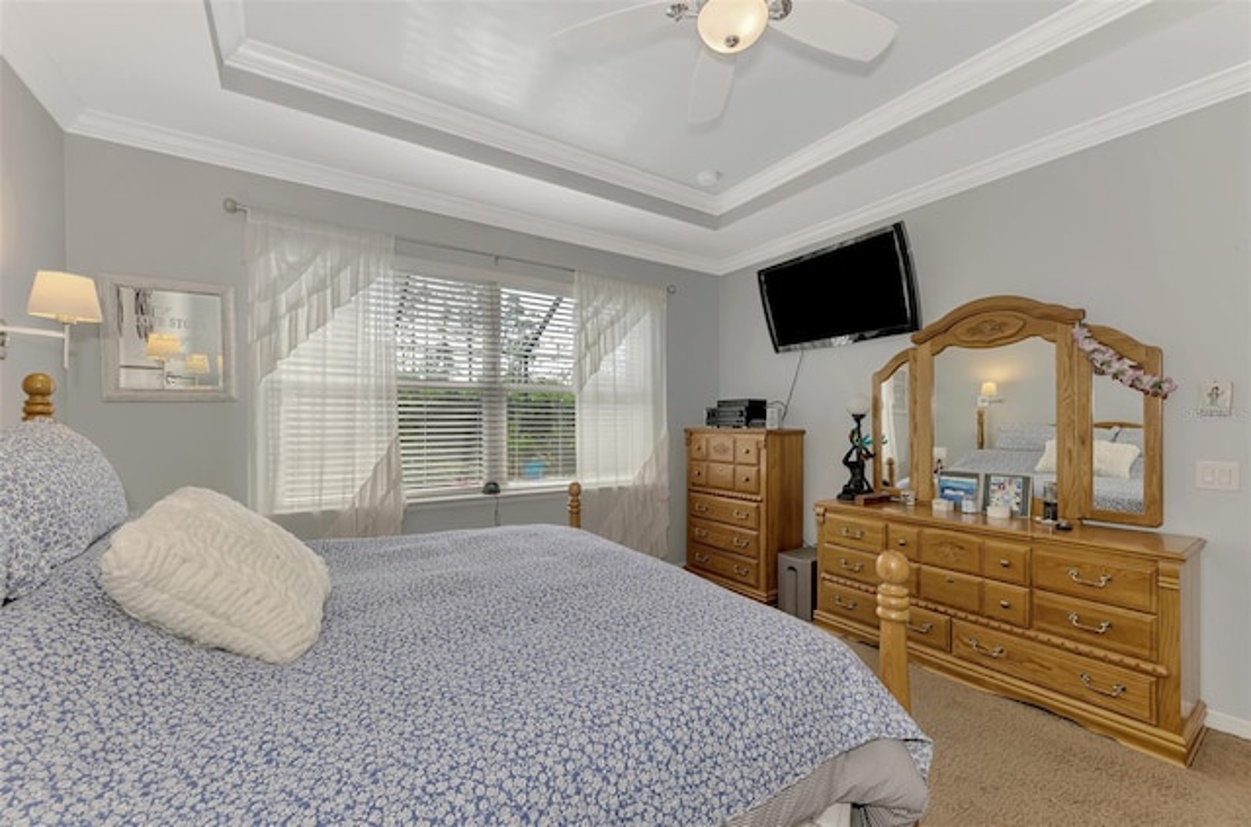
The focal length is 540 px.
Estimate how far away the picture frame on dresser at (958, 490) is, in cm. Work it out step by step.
Edges: (936, 490), (981, 490)
Actual size ≈ 23.8 cm
Size in the image = 981 - 936 = 45 px
Depth = focal length · actual size / size in the image = 540 · 23.8 / 45 = 285.6 cm
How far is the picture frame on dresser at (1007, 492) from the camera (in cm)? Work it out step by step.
Edges: (983, 494), (1031, 494)
Actual size ≈ 23.9 cm
Size in the image = 1031 - 983 = 48 px
Depth = focal length · actual size / size in the image = 540 · 23.9 / 48 = 268.9 cm
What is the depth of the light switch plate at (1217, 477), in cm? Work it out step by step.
Edges: (1195, 474), (1240, 476)
Actual size ≈ 18.2 cm
Size in the image = √((1240 - 1195)² + (476 - 474)²) = 45 px
Depth = focal length · actual size / size in the image = 540 · 18.2 / 45 = 218.4 cm
